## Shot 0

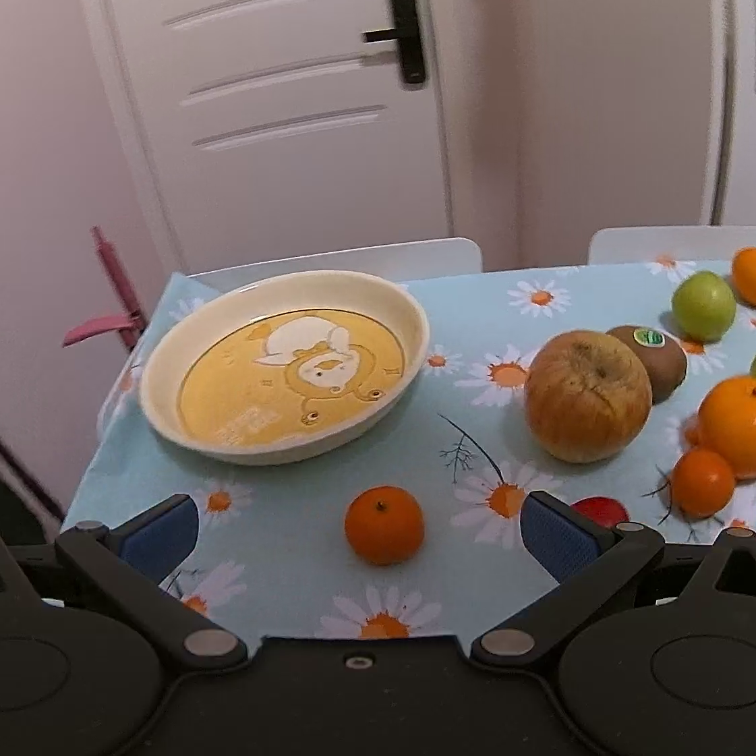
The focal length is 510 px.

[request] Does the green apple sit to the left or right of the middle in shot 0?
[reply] right
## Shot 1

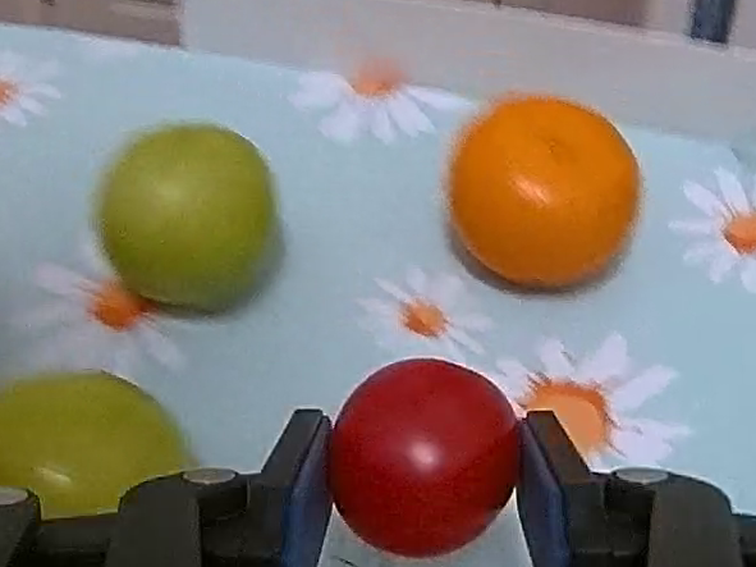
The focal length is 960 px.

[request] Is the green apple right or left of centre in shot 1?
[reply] left
